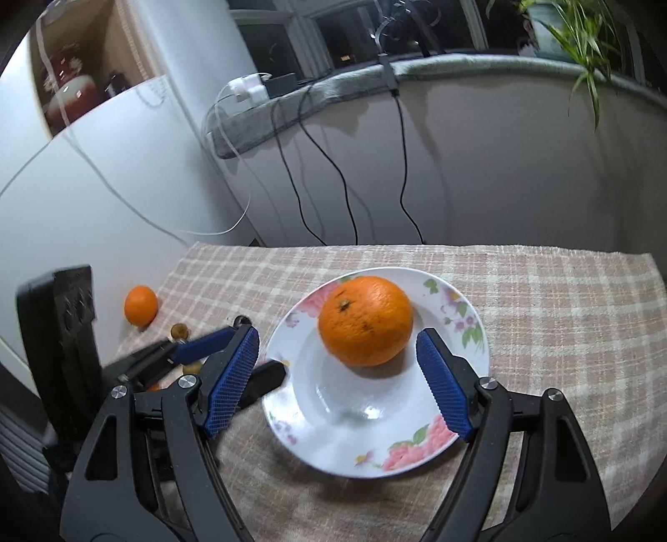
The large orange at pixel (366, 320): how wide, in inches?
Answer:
I'd estimate 2.8 in.
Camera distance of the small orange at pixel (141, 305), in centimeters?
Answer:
I'd say 34.1 cm.
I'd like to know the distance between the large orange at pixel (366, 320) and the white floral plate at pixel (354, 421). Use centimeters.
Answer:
I get 8.2 cm.
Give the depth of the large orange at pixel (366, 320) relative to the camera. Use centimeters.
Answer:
It's 16.7 cm away.
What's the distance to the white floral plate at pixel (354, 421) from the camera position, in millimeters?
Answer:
Roughly 167 mm from the viewpoint.
